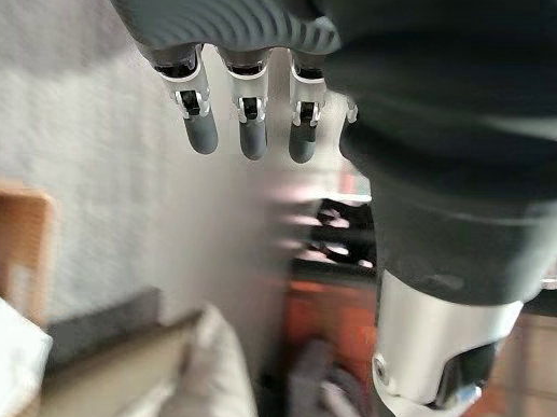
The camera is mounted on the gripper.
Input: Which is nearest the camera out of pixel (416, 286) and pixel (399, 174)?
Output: pixel (399, 174)
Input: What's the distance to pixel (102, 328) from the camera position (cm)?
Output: ~80.3 centimeters
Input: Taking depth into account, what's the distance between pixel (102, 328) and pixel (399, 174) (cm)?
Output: ~91.6 centimeters
